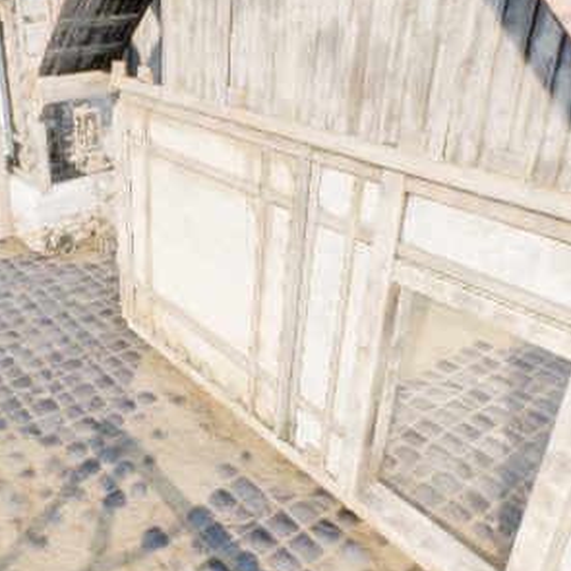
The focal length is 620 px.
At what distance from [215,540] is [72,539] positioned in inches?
45.7

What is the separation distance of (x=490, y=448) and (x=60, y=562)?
4.08 meters

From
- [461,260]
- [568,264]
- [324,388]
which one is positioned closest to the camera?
[568,264]

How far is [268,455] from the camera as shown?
6.00 m

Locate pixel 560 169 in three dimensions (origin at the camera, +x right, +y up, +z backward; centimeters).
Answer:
(133, 60, -348)

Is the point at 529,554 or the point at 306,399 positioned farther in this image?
the point at 306,399

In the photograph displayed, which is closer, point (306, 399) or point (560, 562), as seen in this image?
point (560, 562)

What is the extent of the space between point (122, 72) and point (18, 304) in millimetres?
3649

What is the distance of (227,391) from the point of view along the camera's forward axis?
21.2 feet

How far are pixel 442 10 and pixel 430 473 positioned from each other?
160 inches

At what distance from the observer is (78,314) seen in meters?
7.78

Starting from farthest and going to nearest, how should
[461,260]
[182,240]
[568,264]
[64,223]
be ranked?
[64,223] → [182,240] → [461,260] → [568,264]

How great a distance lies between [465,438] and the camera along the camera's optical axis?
21.6ft

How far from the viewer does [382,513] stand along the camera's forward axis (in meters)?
5.41

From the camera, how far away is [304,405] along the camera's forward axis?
5.65m

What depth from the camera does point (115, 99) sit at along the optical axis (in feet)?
21.1

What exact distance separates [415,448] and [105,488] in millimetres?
2941

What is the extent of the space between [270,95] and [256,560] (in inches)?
141

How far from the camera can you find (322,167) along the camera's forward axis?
4.71 m

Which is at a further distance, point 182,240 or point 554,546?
point 182,240

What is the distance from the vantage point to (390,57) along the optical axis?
12.8ft

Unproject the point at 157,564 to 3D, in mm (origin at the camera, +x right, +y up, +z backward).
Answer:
(-1025, -2157, -4820)

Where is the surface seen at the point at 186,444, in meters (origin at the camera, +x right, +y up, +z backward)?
(-0.99, -1.52, -5.99)
